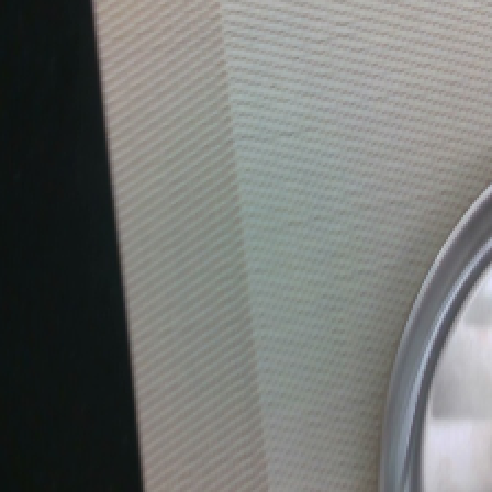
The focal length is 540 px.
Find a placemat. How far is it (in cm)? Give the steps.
Pixel: (308, 220)
Opposite edges: (121, 245), (440, 245)
Size in pixels = 440 - 121 = 319 px
Real size ≈ 11.0 cm
Depth = focal length * real size / size in pixels = 540 * 11.0 / 319 = 18.6 cm
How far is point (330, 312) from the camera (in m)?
0.19
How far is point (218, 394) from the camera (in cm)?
18.5
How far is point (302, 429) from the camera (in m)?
0.19
